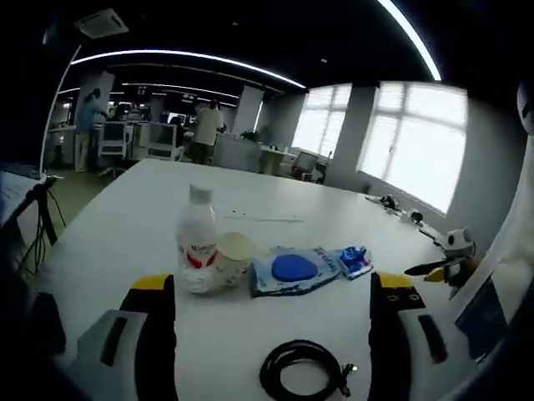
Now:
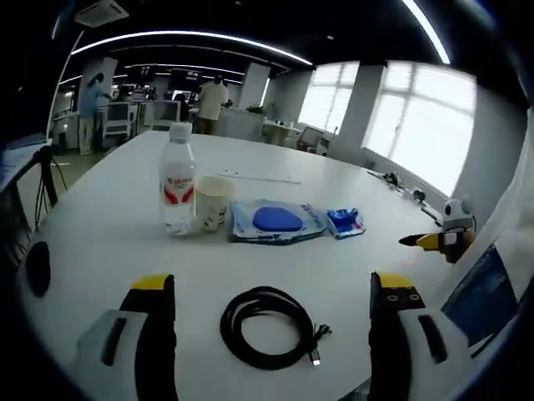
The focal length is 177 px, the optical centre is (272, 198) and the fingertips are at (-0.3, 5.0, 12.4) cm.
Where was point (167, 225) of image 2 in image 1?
[186, 281]
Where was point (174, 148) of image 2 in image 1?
[195, 208]
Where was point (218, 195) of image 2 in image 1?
[242, 259]
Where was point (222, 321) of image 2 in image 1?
[261, 372]
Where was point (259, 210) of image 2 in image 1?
[276, 260]
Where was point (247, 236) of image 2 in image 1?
[269, 290]
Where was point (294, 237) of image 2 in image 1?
[313, 285]
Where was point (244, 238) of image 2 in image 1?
[267, 292]
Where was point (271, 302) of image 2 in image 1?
[304, 351]
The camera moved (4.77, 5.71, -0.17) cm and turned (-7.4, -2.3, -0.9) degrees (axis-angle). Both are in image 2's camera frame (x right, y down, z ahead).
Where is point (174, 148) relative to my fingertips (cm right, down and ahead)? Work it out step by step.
In image 1: (195, 208)
Lens distortion: too large to triangulate
Depth ≈ 20.2 cm
Right of the camera ≈ -13.0 cm
Down from the camera ≈ -6.7 cm
From the fingertips = (right, down, depth) − fingertips = (-13.0, -6.7, 20.2) − (-0.3, 5.0, 12.4) = (-12.7, -11.7, 7.8) cm
Between the fingers? no
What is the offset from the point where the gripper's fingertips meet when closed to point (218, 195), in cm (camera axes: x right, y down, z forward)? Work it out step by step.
In image 1: (242, 259)
Lens distortion: small
Corrected for the turn = (242, 259) rotated by (7.4, 2.3, 0.9) degrees = (249, 234)
Shift in y = 234 − 195 = 39 px
Pixels from centre = 234 − 198 = 36 px
Depth = (focal length × move down − pixels from centre × move ahead) ÷ shift = (177 × 5.71 − 36 × (-0.17)) ÷ 39 = (1010.67 − (-6.12)) ÷ 39 = 1016.79 ÷ 39 = 26.1 cm
Right of the camera ≈ -8.4 cm
Down from the camera ≈ -0.4 cm
From the fingertips = (right, down, depth) − fingertips = (-8.4, -0.4, 26.1) − (-0.3, 5.0, 12.4) = (-8.1, -5.4, 13.7) cm
Between the fingers? no
